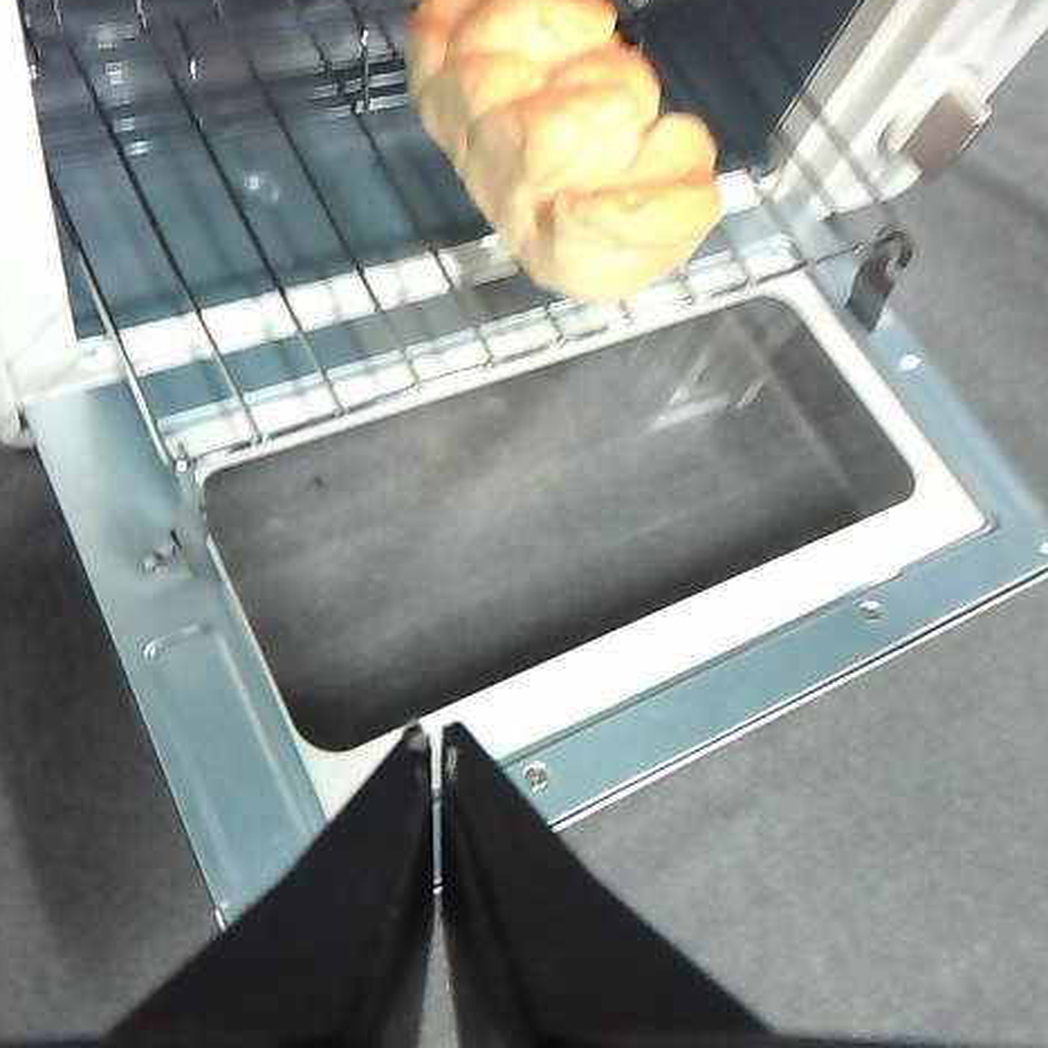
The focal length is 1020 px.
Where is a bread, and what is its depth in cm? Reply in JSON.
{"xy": [593, 185], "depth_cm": 26.5}
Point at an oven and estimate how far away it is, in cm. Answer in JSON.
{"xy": [380, 485], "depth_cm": 34.1}
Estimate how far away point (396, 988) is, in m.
0.083
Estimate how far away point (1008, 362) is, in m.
0.432
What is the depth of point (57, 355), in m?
0.266
